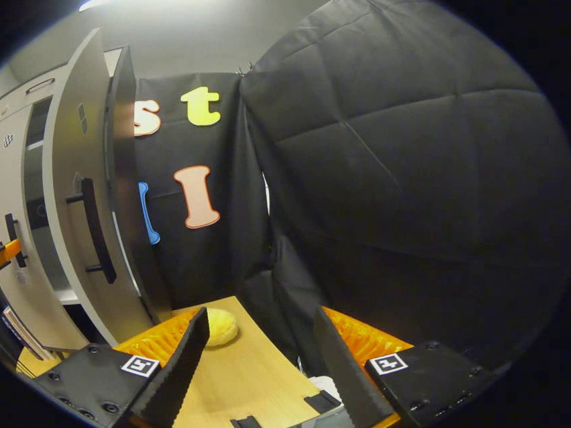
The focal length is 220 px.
Q1. I'd like to know the distance between pixel (350, 249) and the desk at pixel (239, 383).
A1. approximately 54.6 cm

Q2. Tell me the distance between pixel (181, 342) and pixel (297, 344).
A2. approximately 120.4 cm

Q3. Ranking pixel (297, 344) and the desk at pixel (239, 383) by distance from the camera, which comes out farther?
A3. pixel (297, 344)

Q4. For pixel (408, 284) and pixel (194, 145), whose distance to the camera is larger?
A4. pixel (194, 145)

Q5. How far is pixel (366, 225) located from pixel (206, 194)?
A5. approximately 73.8 cm

